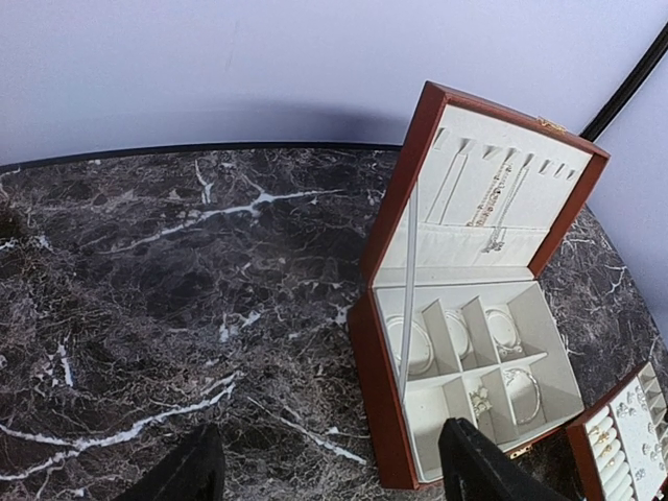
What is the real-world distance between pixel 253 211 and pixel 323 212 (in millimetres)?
82

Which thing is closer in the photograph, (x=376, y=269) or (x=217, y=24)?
(x=376, y=269)

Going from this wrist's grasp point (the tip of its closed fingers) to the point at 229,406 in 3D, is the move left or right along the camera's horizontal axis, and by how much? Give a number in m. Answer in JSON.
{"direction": "left", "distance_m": 0.081}

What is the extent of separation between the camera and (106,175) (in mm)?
356

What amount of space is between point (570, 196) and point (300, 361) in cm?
32.8

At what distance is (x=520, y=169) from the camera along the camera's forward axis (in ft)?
0.919

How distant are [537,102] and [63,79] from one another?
2.480ft

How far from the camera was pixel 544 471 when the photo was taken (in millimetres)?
303

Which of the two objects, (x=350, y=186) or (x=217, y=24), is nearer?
(x=217, y=24)

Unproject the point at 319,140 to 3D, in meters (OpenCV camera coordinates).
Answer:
(-0.008, -0.163, 0.507)

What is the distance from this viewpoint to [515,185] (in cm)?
29.2

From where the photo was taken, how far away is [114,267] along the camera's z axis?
0.993 feet

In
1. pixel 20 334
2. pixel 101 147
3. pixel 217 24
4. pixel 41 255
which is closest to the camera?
pixel 20 334

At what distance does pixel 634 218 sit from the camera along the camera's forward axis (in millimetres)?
632

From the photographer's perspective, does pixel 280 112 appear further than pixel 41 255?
Yes

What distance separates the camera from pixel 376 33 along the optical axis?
0.380 m

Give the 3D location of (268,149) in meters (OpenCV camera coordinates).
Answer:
(-0.073, -0.133, 0.451)

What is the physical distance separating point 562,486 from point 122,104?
68.9cm

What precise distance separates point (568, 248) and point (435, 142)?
482mm

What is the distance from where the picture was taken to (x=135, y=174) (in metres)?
0.368

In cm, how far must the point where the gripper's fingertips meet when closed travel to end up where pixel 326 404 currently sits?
21.7

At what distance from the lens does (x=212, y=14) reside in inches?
11.91

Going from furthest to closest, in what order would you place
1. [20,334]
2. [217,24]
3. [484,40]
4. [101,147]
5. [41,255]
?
[484,40]
[101,147]
[217,24]
[41,255]
[20,334]

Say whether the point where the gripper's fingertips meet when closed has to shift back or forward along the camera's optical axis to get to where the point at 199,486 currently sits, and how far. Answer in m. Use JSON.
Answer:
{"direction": "back", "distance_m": 0.019}

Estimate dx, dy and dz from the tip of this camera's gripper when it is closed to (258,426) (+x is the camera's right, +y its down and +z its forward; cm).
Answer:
(-5.7, 8.8, 17.5)

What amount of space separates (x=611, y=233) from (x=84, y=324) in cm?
102.7

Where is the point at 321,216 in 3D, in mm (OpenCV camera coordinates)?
(-4, -41, 413)
